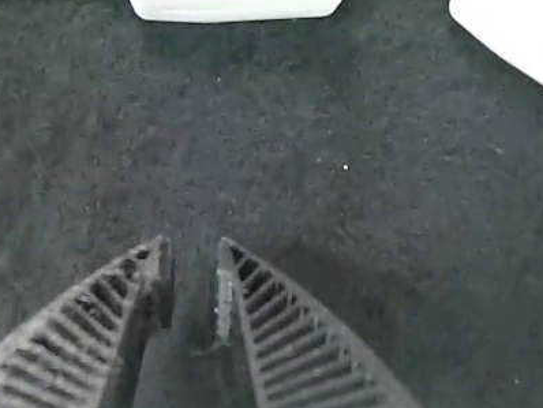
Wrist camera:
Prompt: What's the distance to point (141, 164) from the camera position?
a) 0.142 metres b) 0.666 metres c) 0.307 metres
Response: a)

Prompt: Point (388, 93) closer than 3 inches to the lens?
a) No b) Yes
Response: a)

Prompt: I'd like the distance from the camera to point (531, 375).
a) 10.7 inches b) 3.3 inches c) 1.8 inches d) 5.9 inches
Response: d)

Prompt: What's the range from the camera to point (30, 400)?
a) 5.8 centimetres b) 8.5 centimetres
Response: b)

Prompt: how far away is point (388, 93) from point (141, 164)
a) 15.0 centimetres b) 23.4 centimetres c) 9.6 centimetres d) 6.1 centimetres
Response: d)

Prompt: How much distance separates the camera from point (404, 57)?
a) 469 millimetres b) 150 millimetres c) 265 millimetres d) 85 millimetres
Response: b)

